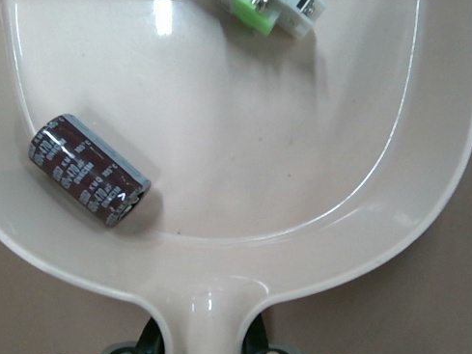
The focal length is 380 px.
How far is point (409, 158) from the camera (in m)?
0.175
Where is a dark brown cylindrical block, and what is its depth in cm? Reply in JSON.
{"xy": [90, 170], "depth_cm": 18.0}
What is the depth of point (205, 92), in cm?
19.6
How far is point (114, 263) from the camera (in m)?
0.161
